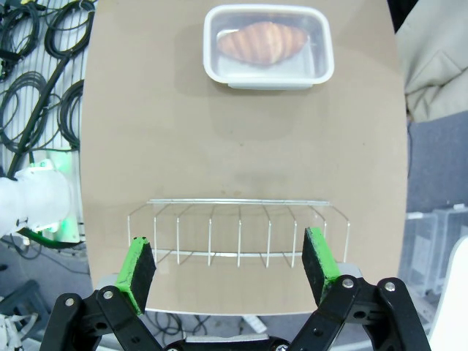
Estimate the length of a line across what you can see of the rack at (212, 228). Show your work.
Physical size ≈ 11.4 cm
Edges: (237, 266), (239, 199)
Apparent size = √((239 − 237)² + (266 − 199)²) = 67 px
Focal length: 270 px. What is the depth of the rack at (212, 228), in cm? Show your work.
Distance from the camera = focal length × physical size ÷ apparent size = 270 × 11.4 ÷ 67 = 45.9 cm
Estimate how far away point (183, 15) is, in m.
0.438
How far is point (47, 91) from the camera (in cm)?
56.2
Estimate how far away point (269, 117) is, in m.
0.427
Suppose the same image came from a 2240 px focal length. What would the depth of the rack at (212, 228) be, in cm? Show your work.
Distance from the camera = focal length × physical size ÷ apparent size = 2240 × 11.4 ÷ 67 = 381.1 cm
